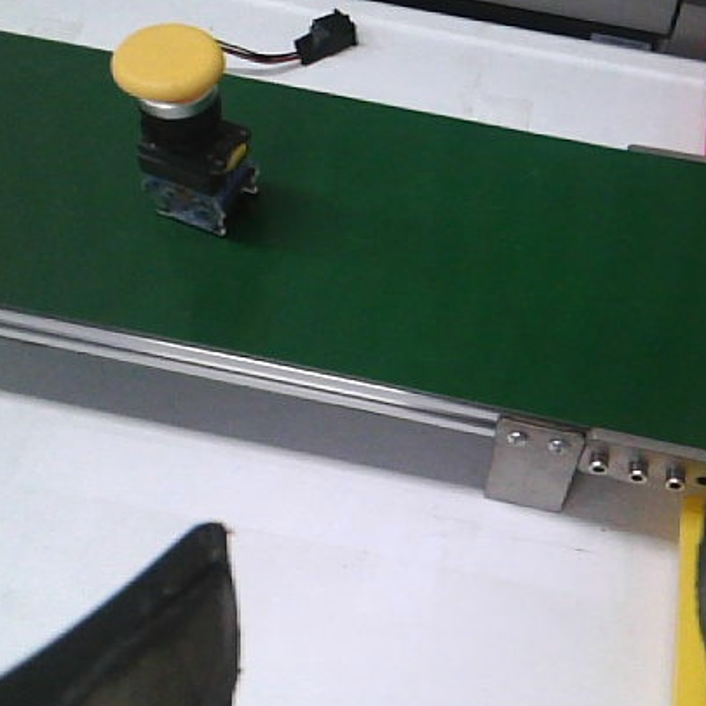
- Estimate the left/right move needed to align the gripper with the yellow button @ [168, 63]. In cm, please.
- From here, 10.4 cm left.
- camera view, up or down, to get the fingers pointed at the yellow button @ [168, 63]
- That's a move up.
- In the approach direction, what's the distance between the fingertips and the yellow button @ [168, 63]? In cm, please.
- Estimated 22.2 cm.
